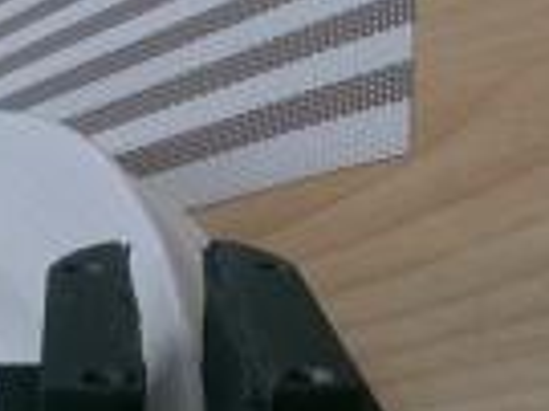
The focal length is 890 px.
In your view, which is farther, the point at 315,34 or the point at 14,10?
the point at 14,10

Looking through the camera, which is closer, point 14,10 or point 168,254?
point 168,254

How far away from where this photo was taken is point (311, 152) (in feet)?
0.678

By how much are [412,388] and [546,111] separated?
0.060 meters

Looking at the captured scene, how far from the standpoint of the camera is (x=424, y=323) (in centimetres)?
16.9

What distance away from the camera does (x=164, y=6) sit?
10.75 inches

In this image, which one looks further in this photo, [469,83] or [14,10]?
[14,10]

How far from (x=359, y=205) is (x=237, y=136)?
4.4 centimetres

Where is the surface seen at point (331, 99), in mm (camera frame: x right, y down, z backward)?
(12, -24, -213)

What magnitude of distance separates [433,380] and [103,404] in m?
0.099

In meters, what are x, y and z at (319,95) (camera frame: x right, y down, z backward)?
(0.009, -0.026, -0.216)

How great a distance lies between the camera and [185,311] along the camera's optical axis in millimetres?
103

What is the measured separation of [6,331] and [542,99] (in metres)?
0.114

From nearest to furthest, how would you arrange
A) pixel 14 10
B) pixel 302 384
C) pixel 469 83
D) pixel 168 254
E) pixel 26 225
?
pixel 302 384 < pixel 168 254 < pixel 26 225 < pixel 469 83 < pixel 14 10

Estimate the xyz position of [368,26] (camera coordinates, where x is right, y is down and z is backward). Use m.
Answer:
(0.021, -0.042, -0.221)

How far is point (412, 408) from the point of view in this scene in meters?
0.161

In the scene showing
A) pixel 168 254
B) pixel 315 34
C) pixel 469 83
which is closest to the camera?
pixel 168 254

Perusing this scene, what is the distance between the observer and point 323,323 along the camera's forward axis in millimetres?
88

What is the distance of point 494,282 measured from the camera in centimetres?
16.7

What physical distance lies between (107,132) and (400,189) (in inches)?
3.82

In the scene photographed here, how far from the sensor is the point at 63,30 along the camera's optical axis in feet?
0.982

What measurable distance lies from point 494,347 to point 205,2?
14.4cm

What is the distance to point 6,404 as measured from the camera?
0.269 feet
